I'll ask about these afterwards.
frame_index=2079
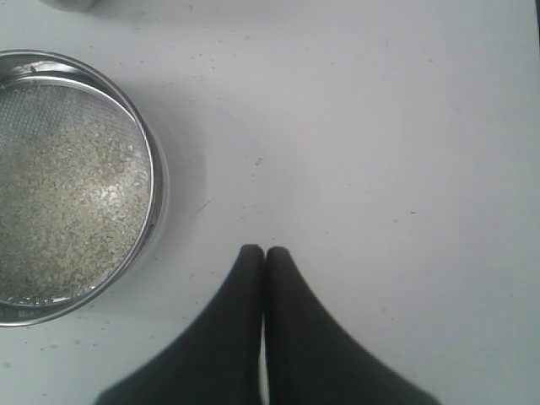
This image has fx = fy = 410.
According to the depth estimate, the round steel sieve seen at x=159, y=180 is 37 cm from the camera.
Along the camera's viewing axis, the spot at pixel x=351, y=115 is 39 cm out.
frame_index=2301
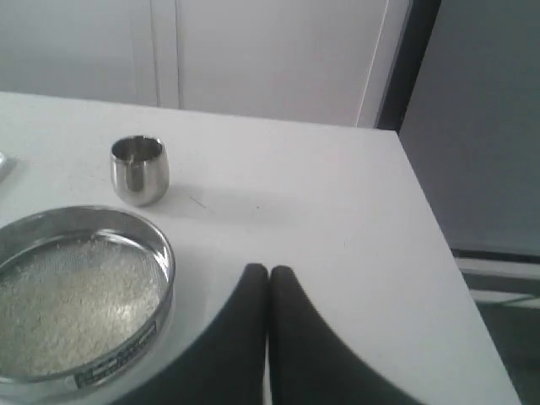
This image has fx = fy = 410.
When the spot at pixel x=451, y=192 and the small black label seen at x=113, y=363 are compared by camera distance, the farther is the spot at pixel x=451, y=192.
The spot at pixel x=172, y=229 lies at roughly 56 cm from the camera.
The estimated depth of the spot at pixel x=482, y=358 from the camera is 44 cm.
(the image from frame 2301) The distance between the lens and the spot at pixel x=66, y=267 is 49 cm.
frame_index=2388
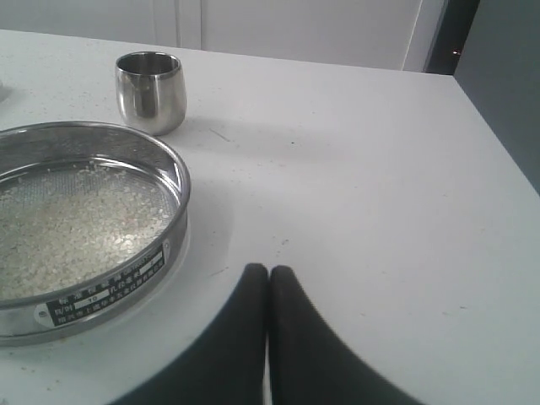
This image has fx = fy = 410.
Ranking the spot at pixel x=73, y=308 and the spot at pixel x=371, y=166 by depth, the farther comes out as the spot at pixel x=371, y=166.
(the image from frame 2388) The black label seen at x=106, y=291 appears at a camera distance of 28 cm.
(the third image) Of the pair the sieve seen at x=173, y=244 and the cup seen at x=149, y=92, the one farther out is the cup.
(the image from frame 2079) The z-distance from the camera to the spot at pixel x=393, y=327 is 36 cm.
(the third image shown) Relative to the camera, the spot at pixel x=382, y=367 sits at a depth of 28 cm.
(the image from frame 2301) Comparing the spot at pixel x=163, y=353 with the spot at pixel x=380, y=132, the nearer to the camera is the spot at pixel x=163, y=353.
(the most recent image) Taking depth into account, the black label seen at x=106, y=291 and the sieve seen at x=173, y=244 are 7 cm apart.
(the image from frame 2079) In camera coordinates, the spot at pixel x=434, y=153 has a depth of 38 cm.
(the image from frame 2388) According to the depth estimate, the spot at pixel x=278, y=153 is 48 cm from the camera.
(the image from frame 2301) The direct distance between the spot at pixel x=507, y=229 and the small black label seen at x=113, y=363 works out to 138 cm.
